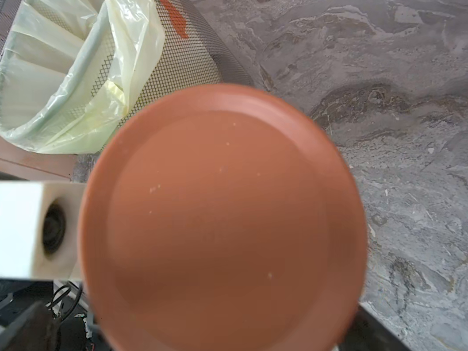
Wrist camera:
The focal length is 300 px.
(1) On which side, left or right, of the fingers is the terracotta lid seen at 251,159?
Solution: right
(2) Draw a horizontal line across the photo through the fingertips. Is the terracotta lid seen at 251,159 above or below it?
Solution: above
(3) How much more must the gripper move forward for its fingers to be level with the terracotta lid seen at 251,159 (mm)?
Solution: 7
